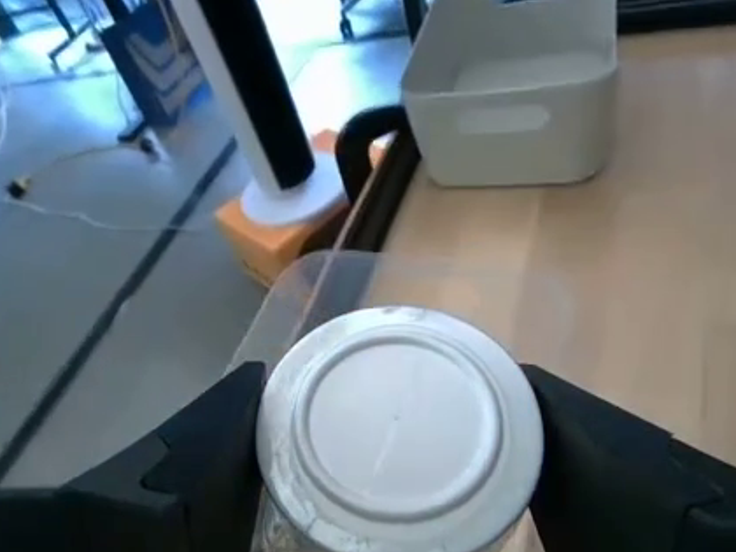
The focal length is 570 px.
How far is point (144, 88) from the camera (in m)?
2.67
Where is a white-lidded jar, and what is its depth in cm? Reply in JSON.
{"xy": [398, 431], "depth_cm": 8.6}
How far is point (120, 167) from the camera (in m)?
2.52
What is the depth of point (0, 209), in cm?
256.6
